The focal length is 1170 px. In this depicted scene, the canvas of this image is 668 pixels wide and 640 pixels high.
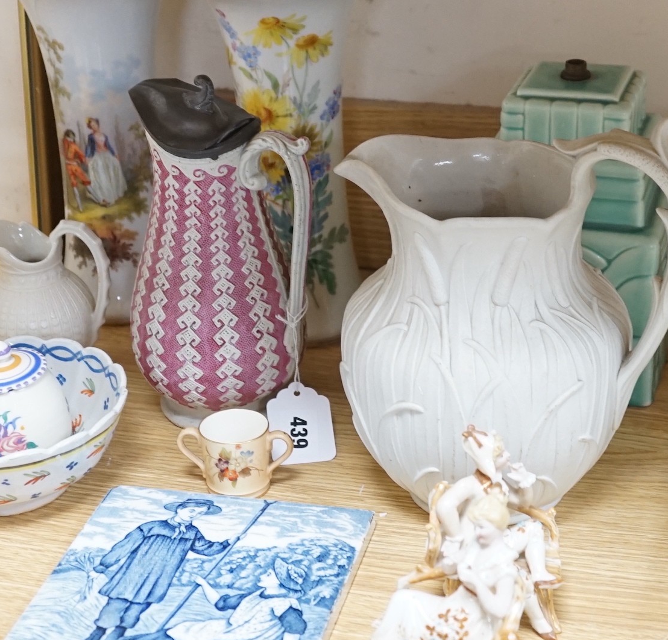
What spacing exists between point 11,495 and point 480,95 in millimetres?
531

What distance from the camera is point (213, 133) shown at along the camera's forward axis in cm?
79

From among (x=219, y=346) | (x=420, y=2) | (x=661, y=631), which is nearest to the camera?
(x=661, y=631)

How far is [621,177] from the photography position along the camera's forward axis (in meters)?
0.83

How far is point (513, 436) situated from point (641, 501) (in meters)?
0.15

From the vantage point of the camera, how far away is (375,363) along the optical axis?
28.7 inches

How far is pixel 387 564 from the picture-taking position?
0.75m

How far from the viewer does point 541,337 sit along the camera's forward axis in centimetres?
71

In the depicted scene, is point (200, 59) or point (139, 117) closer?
point (139, 117)

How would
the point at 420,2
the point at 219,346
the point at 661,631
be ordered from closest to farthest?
the point at 661,631 < the point at 219,346 < the point at 420,2

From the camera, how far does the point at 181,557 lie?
74 centimetres

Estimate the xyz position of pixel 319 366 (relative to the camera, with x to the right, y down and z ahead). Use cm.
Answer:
(-1, 4, 97)

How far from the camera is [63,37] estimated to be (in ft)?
2.98

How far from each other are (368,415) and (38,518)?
238 mm

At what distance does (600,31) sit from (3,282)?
1.74ft

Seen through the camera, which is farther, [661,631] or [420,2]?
[420,2]

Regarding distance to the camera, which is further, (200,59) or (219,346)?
(200,59)

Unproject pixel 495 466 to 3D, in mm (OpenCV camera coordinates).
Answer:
(88, 80, 642)

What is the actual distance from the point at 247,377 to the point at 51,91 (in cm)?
31

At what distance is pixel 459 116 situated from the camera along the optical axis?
1012mm

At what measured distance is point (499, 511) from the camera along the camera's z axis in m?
0.61

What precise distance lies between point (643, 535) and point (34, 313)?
19.0 inches

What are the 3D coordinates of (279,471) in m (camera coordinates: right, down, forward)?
(-0.04, 0.11, 0.84)
